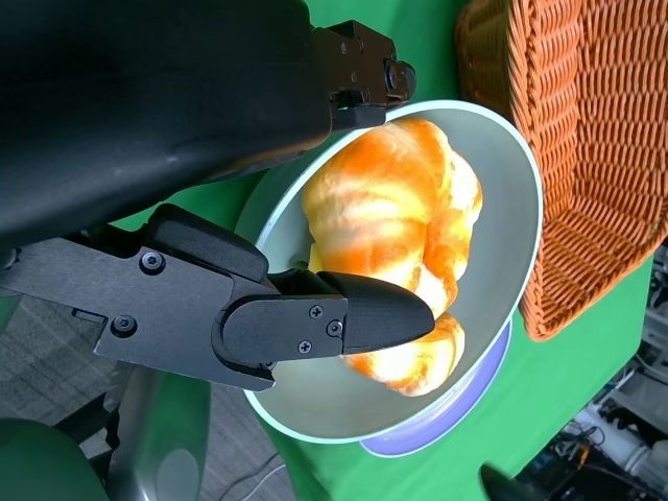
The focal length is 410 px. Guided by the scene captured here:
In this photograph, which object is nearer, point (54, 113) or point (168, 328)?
point (54, 113)

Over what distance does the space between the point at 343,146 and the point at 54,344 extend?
0.91 metres

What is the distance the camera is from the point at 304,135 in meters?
0.10

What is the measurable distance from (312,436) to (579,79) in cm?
35.1

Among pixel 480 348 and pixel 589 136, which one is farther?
pixel 589 136

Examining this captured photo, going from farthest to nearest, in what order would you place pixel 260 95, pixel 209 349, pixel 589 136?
1. pixel 589 136
2. pixel 209 349
3. pixel 260 95

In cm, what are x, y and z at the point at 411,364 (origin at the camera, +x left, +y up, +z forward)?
(-3.3, -5.3, 19.2)

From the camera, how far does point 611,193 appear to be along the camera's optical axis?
384mm

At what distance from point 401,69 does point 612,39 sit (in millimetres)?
262

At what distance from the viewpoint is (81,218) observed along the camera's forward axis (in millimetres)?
69

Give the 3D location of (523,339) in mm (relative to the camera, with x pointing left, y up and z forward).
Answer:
(-223, -108, 500)

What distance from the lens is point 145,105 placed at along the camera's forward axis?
0.223 feet

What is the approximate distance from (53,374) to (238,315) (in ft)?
3.16

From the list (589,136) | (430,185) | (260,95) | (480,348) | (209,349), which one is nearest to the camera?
(260,95)

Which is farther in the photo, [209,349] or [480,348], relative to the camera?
[480,348]

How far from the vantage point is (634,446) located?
6.843 ft

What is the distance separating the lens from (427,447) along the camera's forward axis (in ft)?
1.62

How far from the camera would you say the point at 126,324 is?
0.324ft

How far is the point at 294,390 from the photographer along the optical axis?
234 millimetres

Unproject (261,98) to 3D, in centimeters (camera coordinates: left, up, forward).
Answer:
(1.7, 3.2, 8.6)

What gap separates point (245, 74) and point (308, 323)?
6.9 centimetres

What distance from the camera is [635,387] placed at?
2.50 meters

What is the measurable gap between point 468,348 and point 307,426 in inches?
5.13
